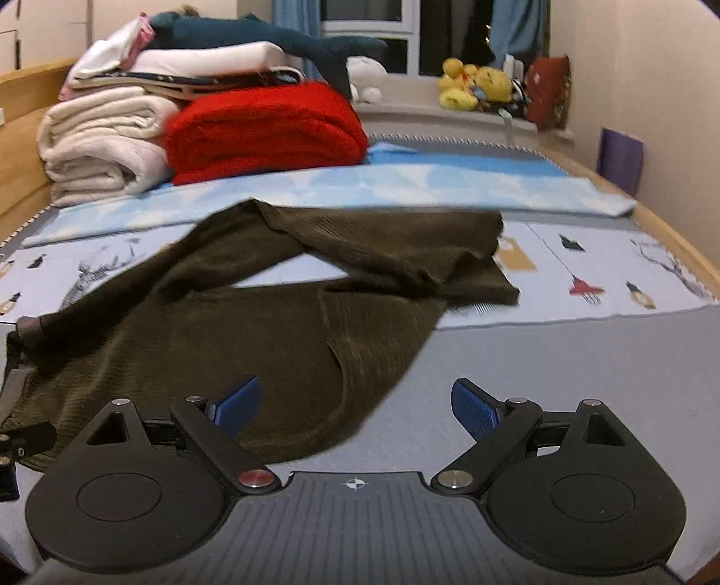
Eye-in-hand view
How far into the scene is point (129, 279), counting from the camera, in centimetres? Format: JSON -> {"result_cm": 39.1}
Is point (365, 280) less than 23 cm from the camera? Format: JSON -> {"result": false}
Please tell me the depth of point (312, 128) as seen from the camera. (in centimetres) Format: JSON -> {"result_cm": 78.2}
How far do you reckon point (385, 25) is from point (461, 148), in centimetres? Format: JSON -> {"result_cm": 124.3}
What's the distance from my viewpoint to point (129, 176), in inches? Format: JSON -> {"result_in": 31.7}
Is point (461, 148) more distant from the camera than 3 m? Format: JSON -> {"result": false}
